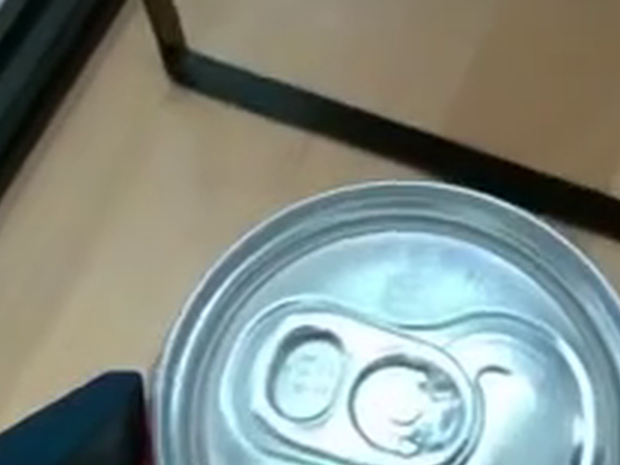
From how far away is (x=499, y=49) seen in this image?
266 millimetres

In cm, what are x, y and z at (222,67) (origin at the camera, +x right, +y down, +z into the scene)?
(-2.4, -4.5, 26.5)

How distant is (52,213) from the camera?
9.91 inches

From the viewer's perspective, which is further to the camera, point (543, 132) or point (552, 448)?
point (543, 132)

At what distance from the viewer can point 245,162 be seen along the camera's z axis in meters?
0.255

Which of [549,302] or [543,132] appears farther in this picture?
[543,132]

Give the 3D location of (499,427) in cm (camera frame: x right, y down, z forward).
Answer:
(2.0, 2.1, 10.2)

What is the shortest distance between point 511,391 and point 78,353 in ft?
0.504

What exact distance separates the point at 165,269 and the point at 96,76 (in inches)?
2.49

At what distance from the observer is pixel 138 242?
0.247 metres

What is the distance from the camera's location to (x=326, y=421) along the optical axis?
103 mm

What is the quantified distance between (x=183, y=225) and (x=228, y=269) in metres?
0.139

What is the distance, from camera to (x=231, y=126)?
260 mm

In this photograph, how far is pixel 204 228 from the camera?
0.248 metres

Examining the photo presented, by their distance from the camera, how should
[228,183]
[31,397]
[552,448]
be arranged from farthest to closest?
[228,183]
[31,397]
[552,448]

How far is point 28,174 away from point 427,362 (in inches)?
7.01

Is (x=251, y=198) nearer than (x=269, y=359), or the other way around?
(x=269, y=359)

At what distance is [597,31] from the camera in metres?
0.267

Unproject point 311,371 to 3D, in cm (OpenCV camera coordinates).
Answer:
(0.0, 1.5, 10.5)

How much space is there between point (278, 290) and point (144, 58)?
17.5cm

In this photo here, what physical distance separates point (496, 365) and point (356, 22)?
0.183 m

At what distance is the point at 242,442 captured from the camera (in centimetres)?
10.3

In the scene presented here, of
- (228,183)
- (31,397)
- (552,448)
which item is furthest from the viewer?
(228,183)
